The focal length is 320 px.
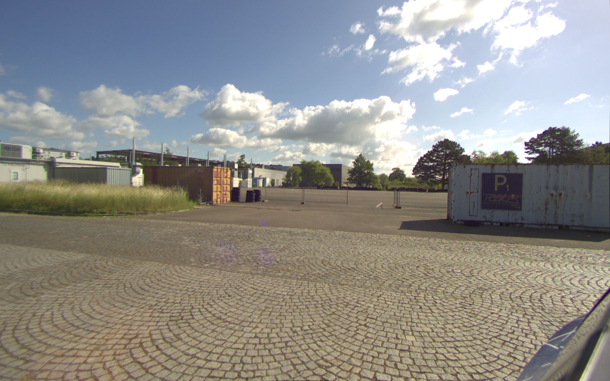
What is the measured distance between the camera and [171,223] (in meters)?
11.9

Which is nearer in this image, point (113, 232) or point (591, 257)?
point (591, 257)

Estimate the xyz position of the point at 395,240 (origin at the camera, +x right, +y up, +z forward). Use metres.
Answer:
(2.71, -1.49, 9.07)

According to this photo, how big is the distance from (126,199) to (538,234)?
58.8 feet

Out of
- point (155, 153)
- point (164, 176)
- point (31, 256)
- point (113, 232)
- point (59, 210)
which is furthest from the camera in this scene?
point (155, 153)

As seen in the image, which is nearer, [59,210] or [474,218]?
[474,218]

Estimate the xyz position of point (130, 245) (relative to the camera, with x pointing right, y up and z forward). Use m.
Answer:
(-3.97, -1.31, 7.34)

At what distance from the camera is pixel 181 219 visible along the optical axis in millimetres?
13295

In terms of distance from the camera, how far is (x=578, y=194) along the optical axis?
12.3 meters

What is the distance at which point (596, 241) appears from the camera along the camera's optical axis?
9.52 m

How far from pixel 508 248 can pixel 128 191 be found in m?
17.2

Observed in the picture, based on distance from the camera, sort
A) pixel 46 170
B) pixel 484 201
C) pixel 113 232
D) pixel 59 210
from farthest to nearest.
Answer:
pixel 46 170, pixel 59 210, pixel 484 201, pixel 113 232

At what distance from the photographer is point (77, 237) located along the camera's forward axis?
8457 millimetres

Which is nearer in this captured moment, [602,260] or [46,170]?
[602,260]

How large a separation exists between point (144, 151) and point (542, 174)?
63.7 metres

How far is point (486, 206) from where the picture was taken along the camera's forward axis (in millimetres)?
13364

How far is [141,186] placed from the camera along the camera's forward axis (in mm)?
19187

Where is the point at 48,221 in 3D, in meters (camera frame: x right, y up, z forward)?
(-9.32, -1.23, 11.64)

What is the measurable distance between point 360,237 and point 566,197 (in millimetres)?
9293

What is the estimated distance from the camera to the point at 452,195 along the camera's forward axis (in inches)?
592

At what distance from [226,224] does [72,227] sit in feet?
16.0

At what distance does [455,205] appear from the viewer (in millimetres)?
13794

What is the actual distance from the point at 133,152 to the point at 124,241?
64.1 metres
